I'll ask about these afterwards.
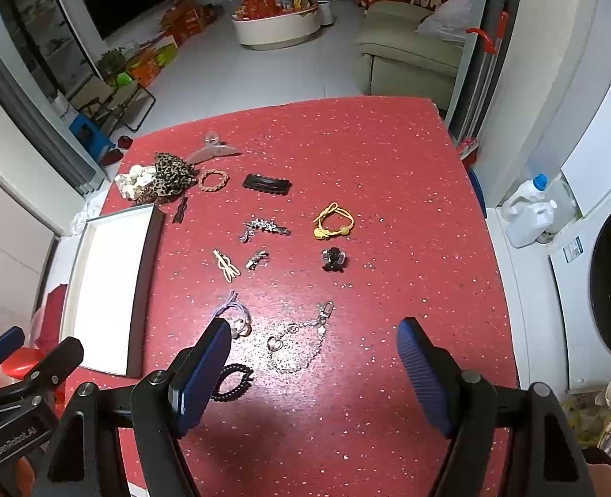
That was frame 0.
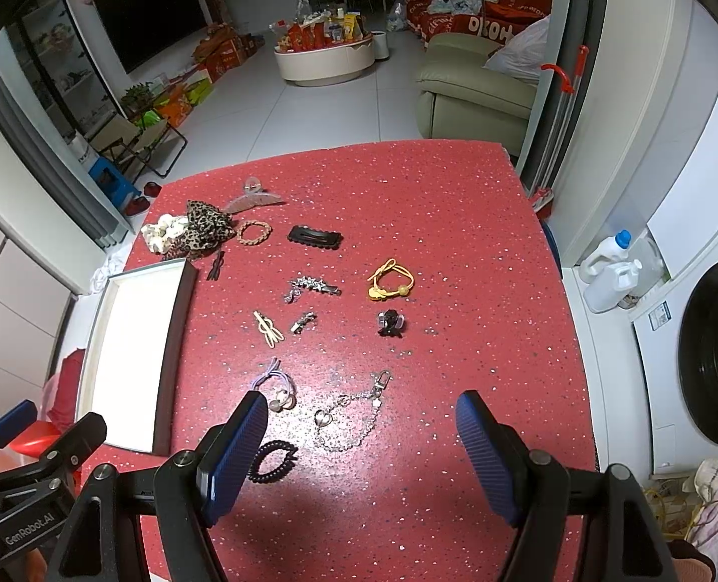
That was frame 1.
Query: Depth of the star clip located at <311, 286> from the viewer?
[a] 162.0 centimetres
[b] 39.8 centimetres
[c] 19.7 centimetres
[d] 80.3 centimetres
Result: [b]
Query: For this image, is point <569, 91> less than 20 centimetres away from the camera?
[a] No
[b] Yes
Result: [a]
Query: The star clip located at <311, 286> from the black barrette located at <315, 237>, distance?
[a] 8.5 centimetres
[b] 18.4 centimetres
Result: [a]
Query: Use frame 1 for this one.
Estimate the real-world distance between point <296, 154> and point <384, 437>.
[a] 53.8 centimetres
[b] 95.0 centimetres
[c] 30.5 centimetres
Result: [a]
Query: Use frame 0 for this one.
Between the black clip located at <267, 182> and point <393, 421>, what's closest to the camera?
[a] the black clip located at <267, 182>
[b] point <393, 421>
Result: [b]
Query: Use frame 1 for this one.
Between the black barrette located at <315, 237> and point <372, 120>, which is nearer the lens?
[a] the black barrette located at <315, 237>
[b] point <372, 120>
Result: [a]
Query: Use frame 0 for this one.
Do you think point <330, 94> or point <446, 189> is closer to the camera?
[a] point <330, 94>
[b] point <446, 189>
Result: [b]
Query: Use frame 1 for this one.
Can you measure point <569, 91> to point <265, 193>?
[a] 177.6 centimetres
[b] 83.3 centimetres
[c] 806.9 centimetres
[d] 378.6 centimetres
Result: [b]
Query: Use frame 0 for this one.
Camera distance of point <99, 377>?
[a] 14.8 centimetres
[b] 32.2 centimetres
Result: [b]
